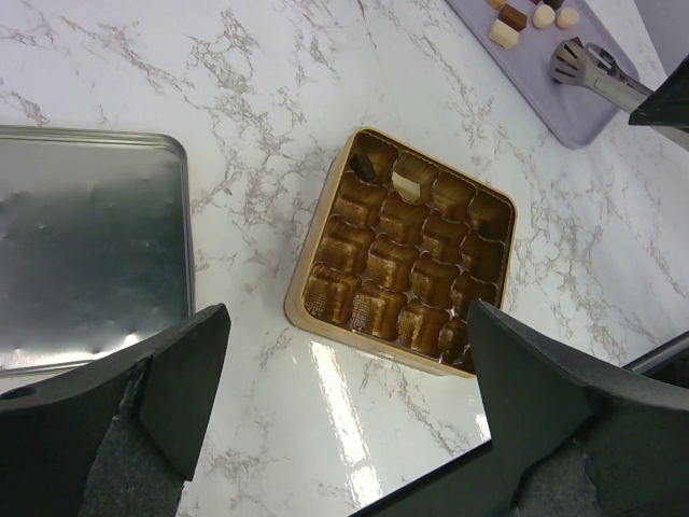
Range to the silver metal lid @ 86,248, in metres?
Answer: Roughly 0.323 metres from the viewpoint.
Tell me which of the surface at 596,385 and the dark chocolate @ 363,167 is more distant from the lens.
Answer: My answer is the dark chocolate @ 363,167.
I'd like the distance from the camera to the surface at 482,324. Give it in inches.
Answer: Somewhere near 5.2 inches.
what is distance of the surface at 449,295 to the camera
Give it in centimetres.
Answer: I'd say 39.0 centimetres.
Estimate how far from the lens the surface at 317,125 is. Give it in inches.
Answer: I'd say 16.6 inches.
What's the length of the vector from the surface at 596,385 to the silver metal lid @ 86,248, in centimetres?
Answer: They're about 35.3 centimetres apart.
